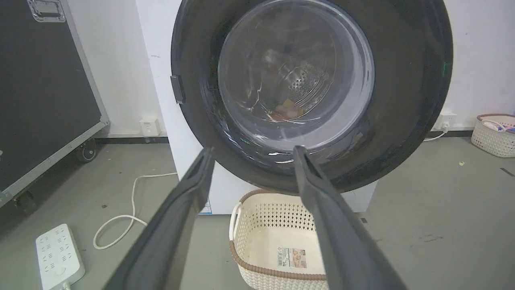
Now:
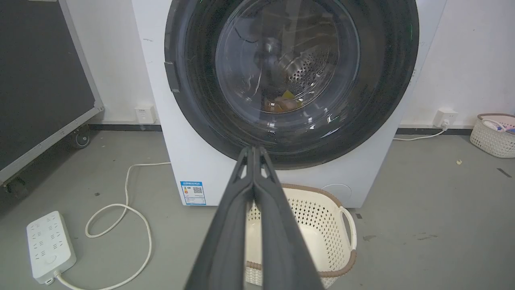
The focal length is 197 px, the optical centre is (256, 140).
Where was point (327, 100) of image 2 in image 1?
[328, 106]
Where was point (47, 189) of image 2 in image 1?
[55, 203]
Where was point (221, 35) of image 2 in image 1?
[224, 50]
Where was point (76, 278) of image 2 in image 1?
[85, 289]
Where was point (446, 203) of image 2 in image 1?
[451, 205]
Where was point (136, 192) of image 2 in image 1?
[143, 203]
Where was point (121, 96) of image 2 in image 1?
[126, 110]
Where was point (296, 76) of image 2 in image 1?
[295, 85]
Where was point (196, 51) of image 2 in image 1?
[200, 65]
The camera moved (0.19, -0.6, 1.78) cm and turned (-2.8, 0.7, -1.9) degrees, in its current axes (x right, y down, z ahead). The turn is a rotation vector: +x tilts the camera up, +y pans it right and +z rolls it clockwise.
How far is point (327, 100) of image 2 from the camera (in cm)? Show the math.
Match in image 1: (328, 106)
Lens distortion: small
Without the rotation = (328, 106) rotated by (2.8, -0.7, 1.9) degrees = (327, 99)
Parallax in y = 99 - 100 = -1 px, too small to triangulate
Depth by eye ≈ 48.0 cm
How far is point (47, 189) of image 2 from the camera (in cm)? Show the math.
Match in image 1: (55, 203)
Lens distortion: too large to triangulate
Depth by eye ≈ 76.3 cm
